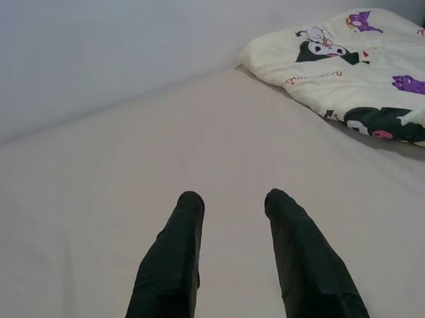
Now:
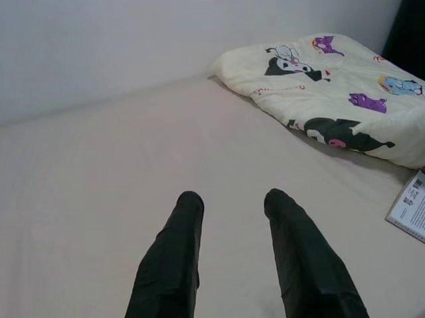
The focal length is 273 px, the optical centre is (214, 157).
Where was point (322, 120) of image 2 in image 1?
[364, 109]
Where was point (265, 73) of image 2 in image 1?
[297, 60]
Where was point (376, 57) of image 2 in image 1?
[420, 31]
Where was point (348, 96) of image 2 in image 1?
[392, 79]
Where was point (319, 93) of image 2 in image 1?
[358, 79]
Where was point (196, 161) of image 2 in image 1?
[231, 160]
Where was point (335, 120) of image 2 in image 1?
[379, 109]
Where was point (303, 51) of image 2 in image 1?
[336, 31]
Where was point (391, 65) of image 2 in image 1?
out of view
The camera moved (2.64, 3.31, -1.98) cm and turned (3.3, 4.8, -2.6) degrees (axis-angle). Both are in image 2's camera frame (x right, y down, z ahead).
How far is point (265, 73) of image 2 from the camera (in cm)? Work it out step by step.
Same point in image 1: (297, 60)
Lens distortion: small
With the camera's turn undone = (297, 60) rotated by (-3.3, -4.8, 2.6) degrees = (275, 82)
Disparity in x = 275 − 265 = 10 px
Pixels from centre = 275 − 214 = 61 px
Depth = (focal length × move right − pixels from centre × move ahead) ÷ disparity = (273 × 2.64 − 61 × (-1.98)) ÷ 10 = (720.72 − (-120.78)) ÷ 10 = 841.5 ÷ 10 = 84.2 cm
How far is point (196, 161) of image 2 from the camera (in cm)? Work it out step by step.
Same point in image 1: (231, 160)
Lens distortion: small
With the camera's turn undone = (231, 160) rotated by (-3.3, -4.8, 2.6) degrees = (208, 176)
Disparity in y = 176 − 161 = 15 px
Pixels from centre = 176 − 157 = 19 px
Depth = (focal length × move down − pixels from centre × move ahead) ÷ disparity = (273 × 3.31 − 19 × (-1.98)) ÷ 15 = (903.63 − (-37.62)) ÷ 15 = 941.25 ÷ 15 = 62.8 cm
